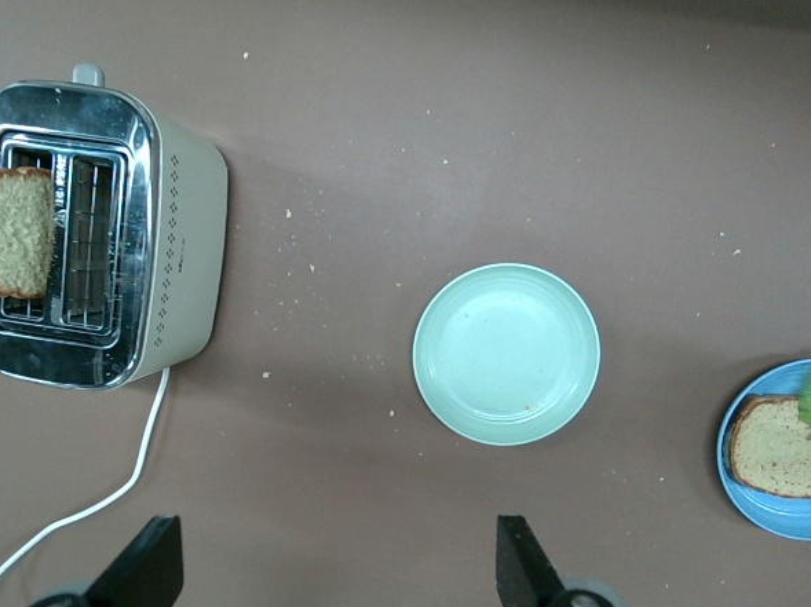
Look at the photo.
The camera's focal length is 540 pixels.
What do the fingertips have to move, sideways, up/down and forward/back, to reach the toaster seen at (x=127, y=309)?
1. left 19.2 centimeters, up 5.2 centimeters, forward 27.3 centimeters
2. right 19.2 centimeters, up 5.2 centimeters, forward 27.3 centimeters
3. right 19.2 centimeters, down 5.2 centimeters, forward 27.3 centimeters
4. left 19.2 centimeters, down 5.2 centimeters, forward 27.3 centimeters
1
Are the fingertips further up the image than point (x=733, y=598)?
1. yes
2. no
1
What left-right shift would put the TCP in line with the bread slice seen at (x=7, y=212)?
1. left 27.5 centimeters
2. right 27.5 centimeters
1
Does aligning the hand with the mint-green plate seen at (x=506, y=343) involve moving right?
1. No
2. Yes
2
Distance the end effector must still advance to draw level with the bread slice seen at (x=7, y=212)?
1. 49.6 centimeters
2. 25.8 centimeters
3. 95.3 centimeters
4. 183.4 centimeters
2
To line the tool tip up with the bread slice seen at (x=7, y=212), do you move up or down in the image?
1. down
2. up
2
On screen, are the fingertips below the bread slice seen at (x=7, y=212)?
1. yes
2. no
1
